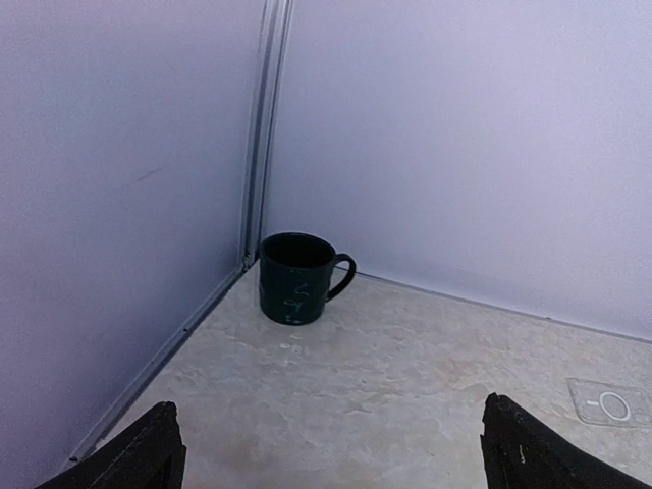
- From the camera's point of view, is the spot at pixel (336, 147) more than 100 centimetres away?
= no
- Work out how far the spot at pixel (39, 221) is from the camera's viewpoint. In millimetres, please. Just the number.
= 198
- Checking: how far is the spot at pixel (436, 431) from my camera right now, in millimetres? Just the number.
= 308
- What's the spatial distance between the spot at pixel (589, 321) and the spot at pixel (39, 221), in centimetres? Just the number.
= 77.2
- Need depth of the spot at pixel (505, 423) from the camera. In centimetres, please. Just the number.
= 7.9
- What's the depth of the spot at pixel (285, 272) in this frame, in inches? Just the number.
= 15.1
